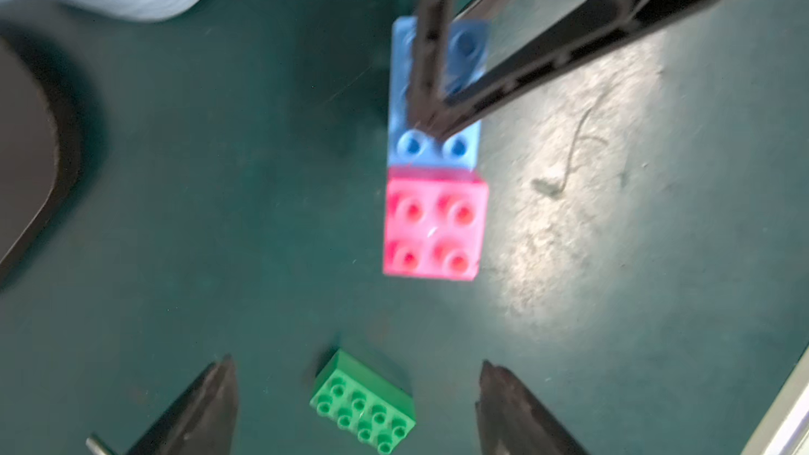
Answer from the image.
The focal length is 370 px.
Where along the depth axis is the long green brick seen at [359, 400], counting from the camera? 23.5 cm.
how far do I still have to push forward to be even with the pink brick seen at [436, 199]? 4.3 cm.
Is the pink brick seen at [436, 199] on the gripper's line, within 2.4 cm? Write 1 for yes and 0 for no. 0
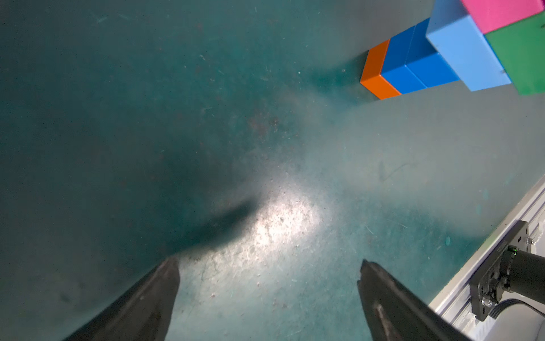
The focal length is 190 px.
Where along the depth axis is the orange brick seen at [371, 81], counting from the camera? 15.5 cm.
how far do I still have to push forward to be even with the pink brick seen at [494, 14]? 3.6 cm.
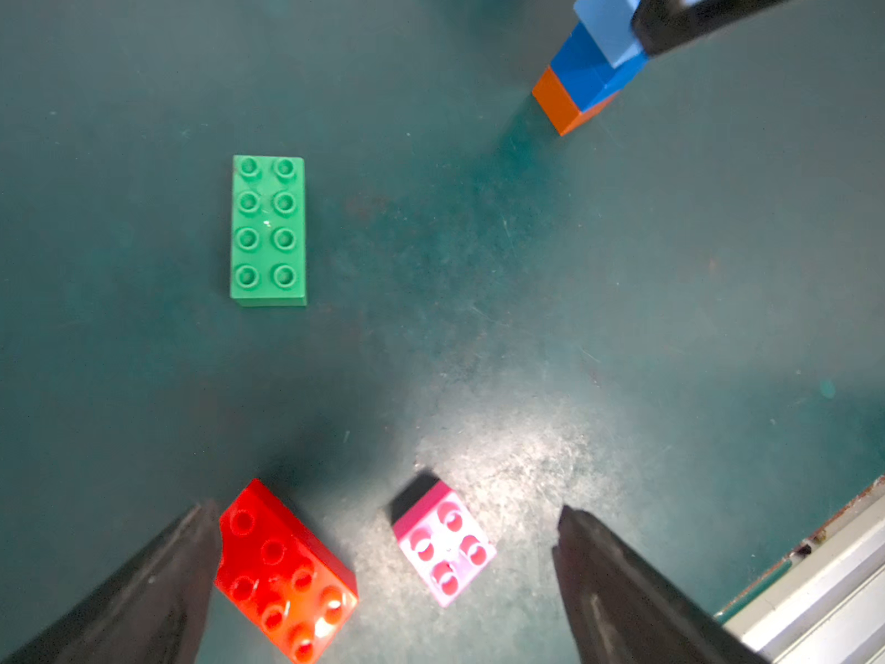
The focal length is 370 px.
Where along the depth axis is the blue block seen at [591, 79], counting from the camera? 18.5 cm.
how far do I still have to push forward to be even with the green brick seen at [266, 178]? 11.7 cm.
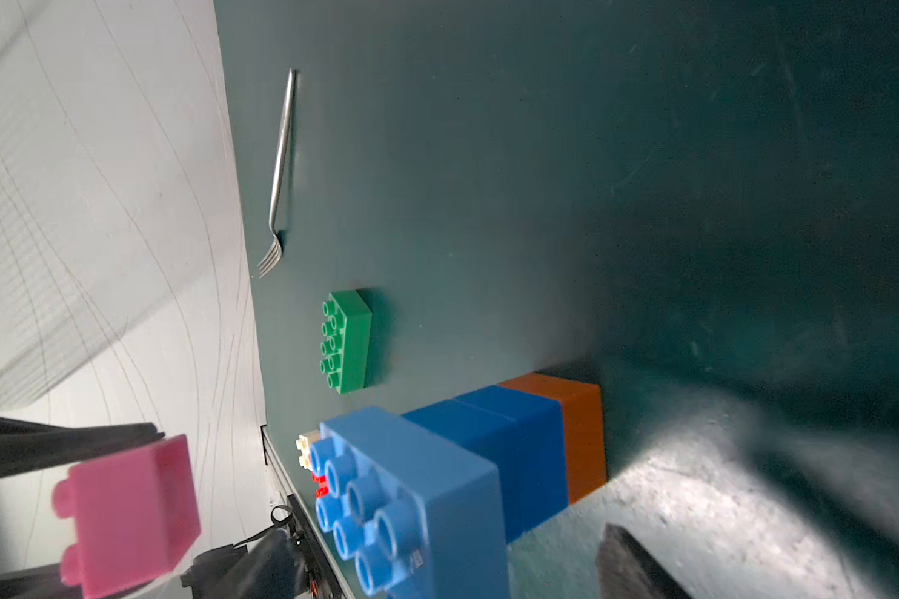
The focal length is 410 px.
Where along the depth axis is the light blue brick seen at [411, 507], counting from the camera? 8.3 cm.
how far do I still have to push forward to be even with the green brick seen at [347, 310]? 18.8 cm.
